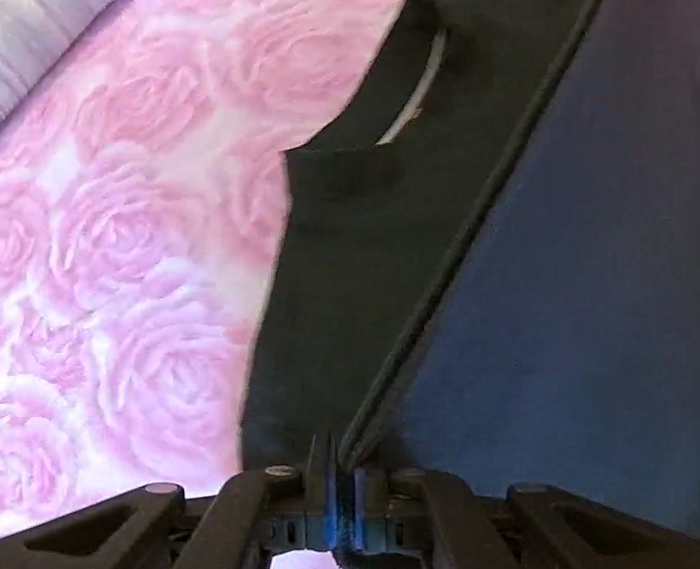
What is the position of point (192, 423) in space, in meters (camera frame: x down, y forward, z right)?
(0.082, 0.312, -0.095)

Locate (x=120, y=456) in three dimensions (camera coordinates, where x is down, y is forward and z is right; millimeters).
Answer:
(106, 313, -146)

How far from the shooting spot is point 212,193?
363 millimetres

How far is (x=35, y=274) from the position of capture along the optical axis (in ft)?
1.21

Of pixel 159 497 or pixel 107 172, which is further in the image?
pixel 107 172

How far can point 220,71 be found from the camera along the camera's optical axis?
0.40 metres

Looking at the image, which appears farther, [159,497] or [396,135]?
[396,135]

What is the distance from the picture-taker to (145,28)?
1.435 feet

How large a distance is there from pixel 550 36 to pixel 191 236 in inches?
10.99

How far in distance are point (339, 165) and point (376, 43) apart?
0.369 feet

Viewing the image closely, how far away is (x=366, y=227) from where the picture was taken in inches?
12.46

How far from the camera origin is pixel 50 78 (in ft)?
1.44

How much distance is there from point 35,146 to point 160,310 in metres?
0.22

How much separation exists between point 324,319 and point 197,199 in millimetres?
135

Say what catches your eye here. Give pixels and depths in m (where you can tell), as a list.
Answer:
- pink rose-patterned bedspread (77, 228): 0.377 m
- dark navy garment (614, 228)

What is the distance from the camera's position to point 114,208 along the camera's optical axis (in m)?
0.38

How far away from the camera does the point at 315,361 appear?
295mm
